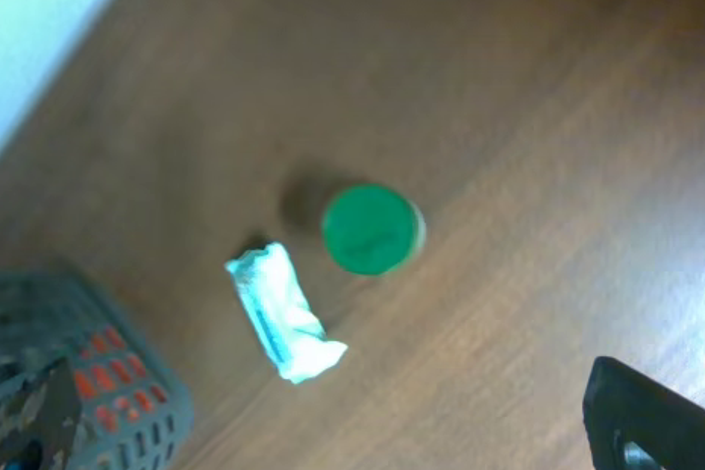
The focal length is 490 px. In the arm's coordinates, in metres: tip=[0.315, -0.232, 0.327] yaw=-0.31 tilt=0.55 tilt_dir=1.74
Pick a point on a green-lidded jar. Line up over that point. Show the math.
Green-lidded jar: at (375, 229)
Going straight down, the gripper lands at: (445, 266)
Error right in the picture: about -0.044 m
Error up in the picture: about 0.031 m
Picture right, in the arm's axes = (cos(yaw), sin(yaw)) = (cos(-0.31), sin(-0.31)) = (0.952, -0.305)
Picture up, in the arm's axes = (-sin(yaw), cos(yaw)) = (0.305, 0.952)
Move = error right * picture right + error up * picture up = -0.044 * (0.952, -0.305) + 0.031 * (0.305, 0.952) = (-0.032, 0.043) m
Target = tip + move = (0.315, -0.232) + (-0.032, 0.043) = (0.283, -0.189) m
Length of the move = sqrt((-0.032)^2 + 0.043^2) = 0.054 m
Lined up before moving (within 0.02 m)? 0.054 >= 0.02, so no
